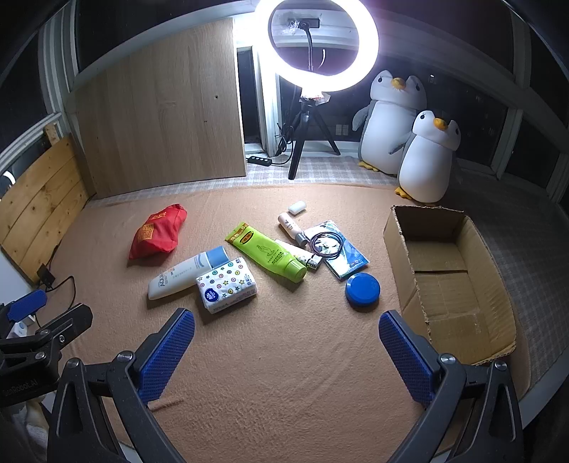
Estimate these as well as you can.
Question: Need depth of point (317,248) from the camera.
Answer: 350 mm

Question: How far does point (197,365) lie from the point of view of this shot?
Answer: 239 mm

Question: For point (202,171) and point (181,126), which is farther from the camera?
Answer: point (202,171)

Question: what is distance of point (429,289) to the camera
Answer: 285 mm

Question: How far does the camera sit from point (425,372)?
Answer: 59 mm

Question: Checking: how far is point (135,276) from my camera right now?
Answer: 337 mm

